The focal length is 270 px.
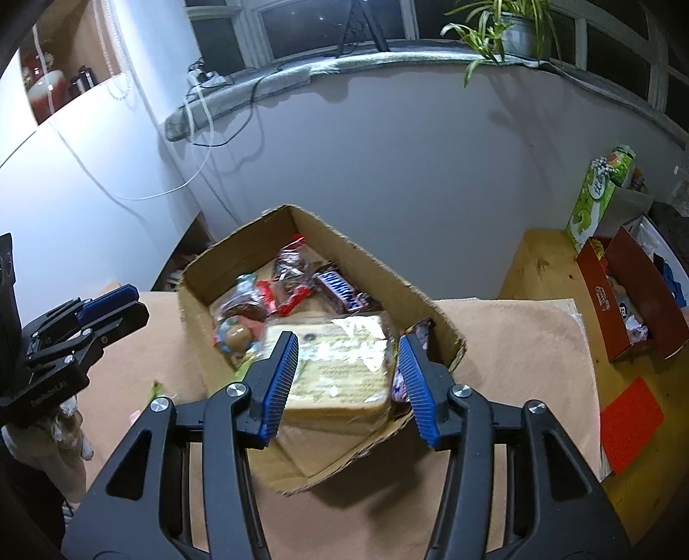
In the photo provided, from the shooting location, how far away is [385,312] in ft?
0.75

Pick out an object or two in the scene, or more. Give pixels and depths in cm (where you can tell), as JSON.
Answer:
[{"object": "red paper", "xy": [629, 424]}, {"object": "green carton", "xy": [599, 198]}, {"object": "open cardboard box", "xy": [194, 276], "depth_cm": 27.6}, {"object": "large wrapped bread slice", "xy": [340, 379], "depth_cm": 18.3}, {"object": "red box", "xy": [620, 302]}]

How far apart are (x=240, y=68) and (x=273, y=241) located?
113.6 cm

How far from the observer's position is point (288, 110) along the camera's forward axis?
47.8 centimetres

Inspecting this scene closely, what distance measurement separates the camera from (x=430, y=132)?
18.59 inches

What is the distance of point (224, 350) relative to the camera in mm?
239

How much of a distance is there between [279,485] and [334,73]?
57.5 centimetres

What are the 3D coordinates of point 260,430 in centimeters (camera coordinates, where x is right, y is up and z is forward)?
(-2.4, -4.4, 6.2)

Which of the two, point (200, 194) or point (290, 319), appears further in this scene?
point (200, 194)

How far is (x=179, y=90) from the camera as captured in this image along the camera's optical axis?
0.54 meters

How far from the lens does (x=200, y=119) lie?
1.593 ft

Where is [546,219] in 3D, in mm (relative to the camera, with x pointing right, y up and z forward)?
(550, 145, 567)

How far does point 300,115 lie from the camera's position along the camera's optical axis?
48.5 cm

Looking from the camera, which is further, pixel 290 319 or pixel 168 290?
pixel 168 290

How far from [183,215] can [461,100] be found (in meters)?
0.77

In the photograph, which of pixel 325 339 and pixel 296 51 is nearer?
pixel 325 339

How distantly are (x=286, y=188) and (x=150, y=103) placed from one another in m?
0.47

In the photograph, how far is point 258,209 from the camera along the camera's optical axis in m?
0.70
